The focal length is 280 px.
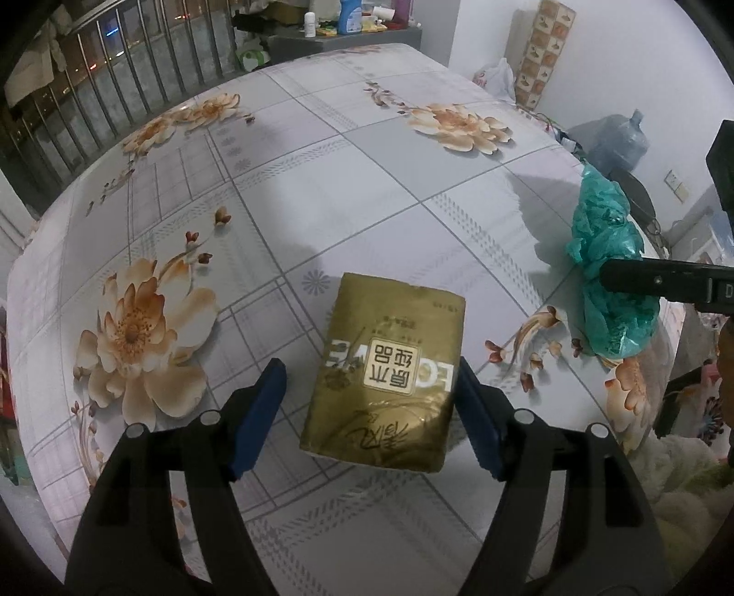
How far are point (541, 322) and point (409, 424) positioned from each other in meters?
0.102

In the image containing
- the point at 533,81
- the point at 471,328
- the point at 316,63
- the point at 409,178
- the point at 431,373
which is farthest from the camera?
the point at 533,81

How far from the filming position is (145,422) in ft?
0.338

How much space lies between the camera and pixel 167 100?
1.287 metres

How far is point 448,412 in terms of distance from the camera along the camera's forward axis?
9.3cm

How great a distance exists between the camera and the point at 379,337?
0.334 ft

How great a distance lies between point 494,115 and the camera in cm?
25.2

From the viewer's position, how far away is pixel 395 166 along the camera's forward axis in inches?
7.55

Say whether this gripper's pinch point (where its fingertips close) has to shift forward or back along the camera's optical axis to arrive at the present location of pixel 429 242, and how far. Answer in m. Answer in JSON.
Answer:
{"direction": "forward", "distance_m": 0.030}

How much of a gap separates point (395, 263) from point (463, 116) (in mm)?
206

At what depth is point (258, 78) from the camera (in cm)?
27.0

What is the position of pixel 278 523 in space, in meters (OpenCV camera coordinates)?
(-0.041, 0.103, 0.088)

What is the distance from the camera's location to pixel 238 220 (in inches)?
6.45

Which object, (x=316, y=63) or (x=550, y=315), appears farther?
(x=316, y=63)

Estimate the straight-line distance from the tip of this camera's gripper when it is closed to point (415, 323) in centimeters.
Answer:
3.8

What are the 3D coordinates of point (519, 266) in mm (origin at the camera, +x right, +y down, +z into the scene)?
(93, -16, 156)

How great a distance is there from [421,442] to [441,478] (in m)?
0.037

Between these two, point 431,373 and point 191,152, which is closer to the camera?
point 431,373

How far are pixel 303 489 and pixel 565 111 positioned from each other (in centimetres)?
186.6

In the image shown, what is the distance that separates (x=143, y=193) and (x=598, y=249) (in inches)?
13.64

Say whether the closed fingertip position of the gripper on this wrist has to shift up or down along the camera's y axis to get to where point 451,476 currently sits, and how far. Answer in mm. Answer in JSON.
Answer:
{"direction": "down", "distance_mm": 48}

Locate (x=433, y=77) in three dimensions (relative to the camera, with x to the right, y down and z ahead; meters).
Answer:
(0.086, -0.288, 0.292)

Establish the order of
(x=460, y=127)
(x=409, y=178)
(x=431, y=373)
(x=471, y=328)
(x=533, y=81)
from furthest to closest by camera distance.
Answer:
1. (x=533, y=81)
2. (x=460, y=127)
3. (x=409, y=178)
4. (x=471, y=328)
5. (x=431, y=373)

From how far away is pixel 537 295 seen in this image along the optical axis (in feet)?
0.483

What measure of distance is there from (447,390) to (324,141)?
202mm

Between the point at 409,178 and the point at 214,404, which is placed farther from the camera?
the point at 409,178

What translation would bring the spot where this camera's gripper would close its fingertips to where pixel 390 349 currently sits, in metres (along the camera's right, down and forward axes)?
(0.008, -0.014, -0.030)
